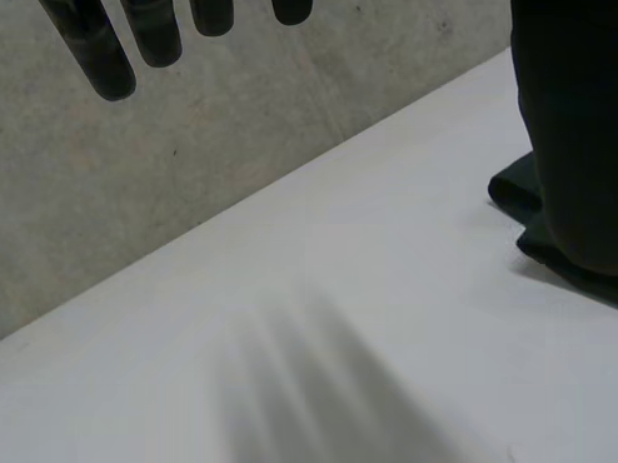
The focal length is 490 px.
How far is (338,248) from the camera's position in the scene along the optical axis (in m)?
0.42

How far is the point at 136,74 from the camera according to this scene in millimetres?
589

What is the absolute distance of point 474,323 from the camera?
27.0cm

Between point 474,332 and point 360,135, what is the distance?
0.46m

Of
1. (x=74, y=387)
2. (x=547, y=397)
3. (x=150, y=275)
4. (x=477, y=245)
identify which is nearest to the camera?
(x=547, y=397)

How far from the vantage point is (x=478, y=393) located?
230mm

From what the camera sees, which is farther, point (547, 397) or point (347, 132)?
point (347, 132)

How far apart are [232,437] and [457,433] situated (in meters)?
0.13

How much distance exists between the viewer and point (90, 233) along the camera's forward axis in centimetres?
62.7

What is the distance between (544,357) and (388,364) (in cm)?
8.0

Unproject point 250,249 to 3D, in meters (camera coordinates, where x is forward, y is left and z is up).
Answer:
(0.508, 0.060, -0.018)

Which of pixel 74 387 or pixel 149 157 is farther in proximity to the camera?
pixel 149 157

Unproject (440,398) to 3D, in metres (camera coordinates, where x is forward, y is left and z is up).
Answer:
(0.238, -0.063, -0.080)

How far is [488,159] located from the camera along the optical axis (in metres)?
0.43

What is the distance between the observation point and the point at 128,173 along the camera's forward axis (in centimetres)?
62.0

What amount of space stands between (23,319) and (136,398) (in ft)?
1.19

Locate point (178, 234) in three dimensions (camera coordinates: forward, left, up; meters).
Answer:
(0.661, 0.176, -0.004)

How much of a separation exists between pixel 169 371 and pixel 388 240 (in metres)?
0.20

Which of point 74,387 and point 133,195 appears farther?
point 133,195

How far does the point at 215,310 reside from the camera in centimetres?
42.2

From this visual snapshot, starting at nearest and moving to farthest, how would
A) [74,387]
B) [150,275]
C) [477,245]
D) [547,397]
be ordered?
[547,397]
[477,245]
[74,387]
[150,275]

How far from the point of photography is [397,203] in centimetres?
44.4

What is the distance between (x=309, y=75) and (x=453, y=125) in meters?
0.22
